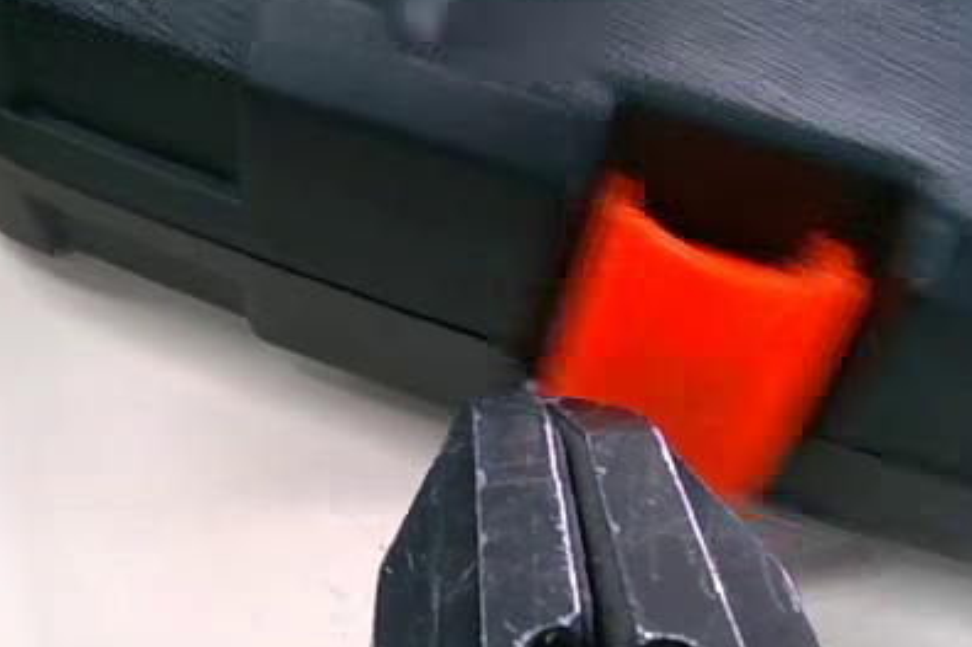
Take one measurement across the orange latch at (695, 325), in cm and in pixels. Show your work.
True size ≈ 3.3 cm
Endpoints: (575, 265), (826, 390)
Size in the image = √((826 − 575)² + (390 − 265)²) = 280 px
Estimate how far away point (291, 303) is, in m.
0.14
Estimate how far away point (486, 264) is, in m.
0.12
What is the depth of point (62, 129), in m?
0.12
